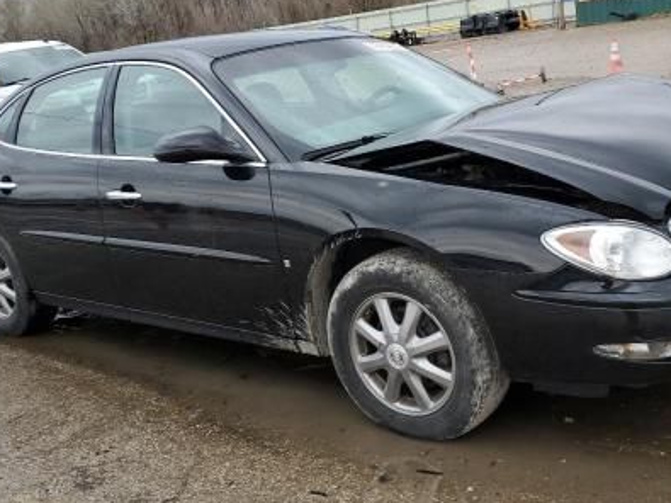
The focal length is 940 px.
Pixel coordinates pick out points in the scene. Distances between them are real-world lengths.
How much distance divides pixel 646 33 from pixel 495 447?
26.5 metres

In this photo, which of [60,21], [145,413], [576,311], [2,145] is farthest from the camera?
[60,21]

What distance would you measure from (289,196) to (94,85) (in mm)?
1634

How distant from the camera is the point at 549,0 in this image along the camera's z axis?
43502mm

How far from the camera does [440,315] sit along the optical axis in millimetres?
3419

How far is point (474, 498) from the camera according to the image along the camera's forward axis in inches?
129

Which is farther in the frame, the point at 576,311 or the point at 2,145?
the point at 2,145

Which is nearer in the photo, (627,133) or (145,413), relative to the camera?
(627,133)

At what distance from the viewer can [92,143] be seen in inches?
188

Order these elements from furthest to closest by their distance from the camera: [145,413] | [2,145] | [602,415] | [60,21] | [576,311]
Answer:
1. [60,21]
2. [2,145]
3. [145,413]
4. [602,415]
5. [576,311]

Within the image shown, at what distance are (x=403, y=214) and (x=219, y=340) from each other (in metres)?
2.03

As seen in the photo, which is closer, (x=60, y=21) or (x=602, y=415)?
(x=602, y=415)

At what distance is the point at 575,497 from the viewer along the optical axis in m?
3.20

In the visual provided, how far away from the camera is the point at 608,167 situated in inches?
130

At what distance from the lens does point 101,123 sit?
476cm

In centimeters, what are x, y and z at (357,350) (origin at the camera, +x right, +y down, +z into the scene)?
(9, 39, 374)

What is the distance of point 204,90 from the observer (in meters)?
4.27

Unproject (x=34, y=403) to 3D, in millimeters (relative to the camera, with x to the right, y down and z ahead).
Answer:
(-1482, 748, 4709)

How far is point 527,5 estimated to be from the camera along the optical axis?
44465 millimetres

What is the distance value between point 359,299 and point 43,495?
1454 mm

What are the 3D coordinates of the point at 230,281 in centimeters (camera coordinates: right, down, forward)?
(-46, 13, 412)

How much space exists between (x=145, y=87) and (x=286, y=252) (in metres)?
1.32

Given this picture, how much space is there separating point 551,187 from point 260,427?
1673mm
